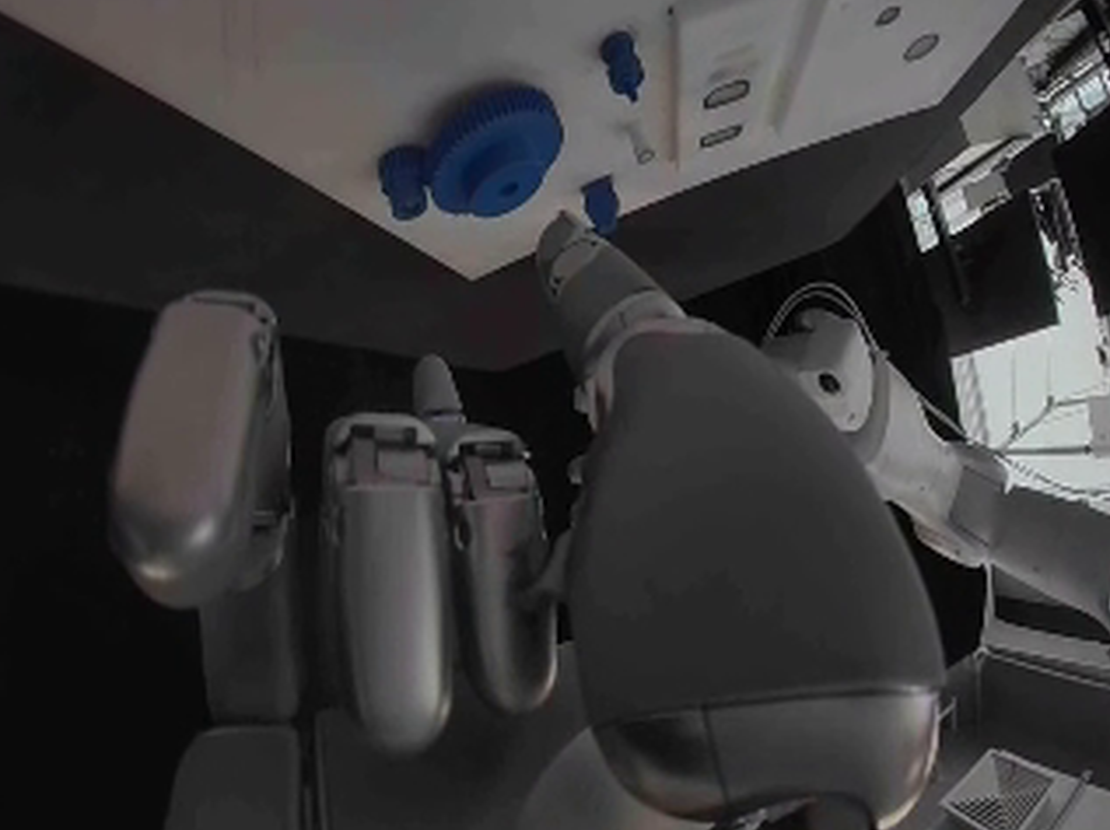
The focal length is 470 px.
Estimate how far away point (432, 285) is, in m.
0.35
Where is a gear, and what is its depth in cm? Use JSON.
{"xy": [495, 145], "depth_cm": 18.3}
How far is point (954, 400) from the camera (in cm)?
115.9
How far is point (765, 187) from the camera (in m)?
0.36
